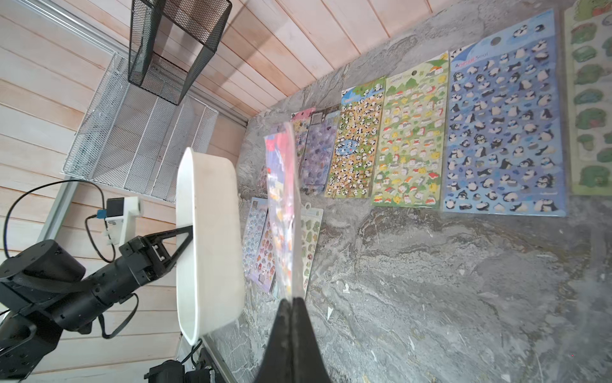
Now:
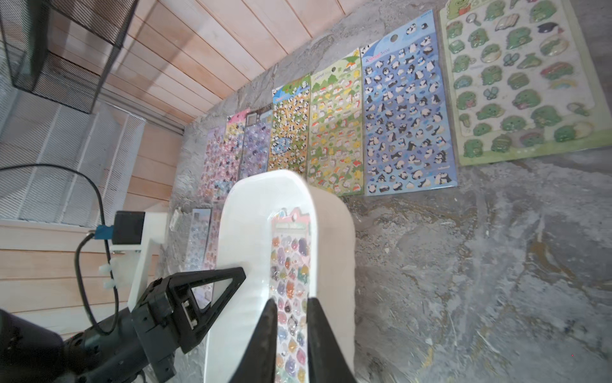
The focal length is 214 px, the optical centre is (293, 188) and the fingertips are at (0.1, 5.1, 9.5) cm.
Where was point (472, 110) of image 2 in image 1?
[598, 131]
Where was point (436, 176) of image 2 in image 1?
[536, 201]
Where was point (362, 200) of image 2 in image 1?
[436, 215]
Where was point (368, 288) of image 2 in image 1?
[435, 306]
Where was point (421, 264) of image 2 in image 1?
[504, 294]
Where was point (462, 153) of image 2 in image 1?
[577, 180]
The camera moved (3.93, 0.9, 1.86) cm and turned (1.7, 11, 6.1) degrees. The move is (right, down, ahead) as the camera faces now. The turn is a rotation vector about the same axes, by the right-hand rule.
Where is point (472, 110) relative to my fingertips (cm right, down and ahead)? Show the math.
Match in image 1: (598, 131)
Lens distortion: small
Corrected for the turn = (598, 131) rotated by (-1.7, -11, -6.1) degrees = (492, 125)
Parallax in x = 492 - 472 = 20 px
Pixels from centre = 492 - 293 = 199 px
Depth = (focal length * move right - pixels from centre * move ahead) / parallax = (214 * 3.93 - 199 * 1.86) / 20 = (841.02 - 370.14) / 20 = 470.88 / 20 = 23.5 cm
Right of the camera ~ 19.7 cm
Down from the camera ~ -8.1 cm
From the fingertips = (right, down, depth) - fingertips = (19.7, -8.1, 23.5) - (0.1, 5.1, 9.5) = (19.6, -13.2, 14.0) cm
Between the fingers? no
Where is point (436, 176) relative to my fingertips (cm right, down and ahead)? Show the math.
Match in image 1: (536, 201)
Lens distortion: small
Corrected for the turn = (536, 201) rotated by (-1.7, -11, -6.1) degrees = (458, 185)
Parallax in x = 458 - 436 = 22 px
Pixels from centre = 458 - 293 = 165 px
Depth = (focal length * move right - pixels from centre * move ahead) / parallax = (214 * 3.93 - 165 * 1.86) / 22 = (841.02 - 306.9) / 22 = 534.12 / 22 = 24.3 cm
Right of the camera = (x - centre x) * depth / focal length = (436 - 293) * 24.3 / 214 = 16.2 cm
Down from the camera = (y - centre y) * depth / focal length = (176 - 188) * 24.3 / 214 = -1.4 cm
From the fingertips = (right, down, depth) - fingertips = (16.2, -1.4, 24.3) - (0.1, 5.1, 9.5) = (16.1, -6.5, 14.8) cm
Between the fingers? no
